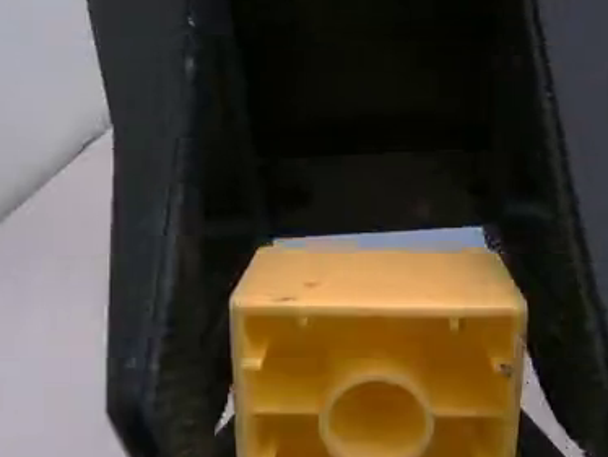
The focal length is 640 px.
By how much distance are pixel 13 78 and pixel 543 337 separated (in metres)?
0.67

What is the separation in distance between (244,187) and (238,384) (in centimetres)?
4.8

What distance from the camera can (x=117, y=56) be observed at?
0.08 m

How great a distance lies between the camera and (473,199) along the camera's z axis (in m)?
0.13

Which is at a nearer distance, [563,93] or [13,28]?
[563,93]

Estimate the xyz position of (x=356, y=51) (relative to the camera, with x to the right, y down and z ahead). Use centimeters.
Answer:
(1.0, -3.2, 11.2)

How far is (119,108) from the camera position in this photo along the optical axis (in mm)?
77

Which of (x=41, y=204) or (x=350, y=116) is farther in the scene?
(x=41, y=204)

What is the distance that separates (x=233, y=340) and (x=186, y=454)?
0.041 feet

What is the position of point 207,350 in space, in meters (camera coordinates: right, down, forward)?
(-0.011, 0.014, 0.078)

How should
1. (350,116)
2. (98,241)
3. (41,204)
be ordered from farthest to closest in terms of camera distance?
(41,204) → (98,241) → (350,116)

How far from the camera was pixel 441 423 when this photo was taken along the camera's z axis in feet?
0.23

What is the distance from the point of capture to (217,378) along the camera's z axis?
81 mm

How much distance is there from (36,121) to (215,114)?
0.66 meters

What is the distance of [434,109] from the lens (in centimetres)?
11.8

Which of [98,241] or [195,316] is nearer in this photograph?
[195,316]

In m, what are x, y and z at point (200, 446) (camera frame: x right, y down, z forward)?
(-0.011, 0.024, 0.072)

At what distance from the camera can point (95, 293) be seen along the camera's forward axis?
0.56 m

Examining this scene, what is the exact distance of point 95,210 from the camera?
0.67 m

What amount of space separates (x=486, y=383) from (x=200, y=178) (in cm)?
4.2

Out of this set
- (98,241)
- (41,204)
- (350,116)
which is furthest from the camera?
(41,204)

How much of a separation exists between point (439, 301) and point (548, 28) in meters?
0.04

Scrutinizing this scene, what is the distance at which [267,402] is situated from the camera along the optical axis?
0.07 m
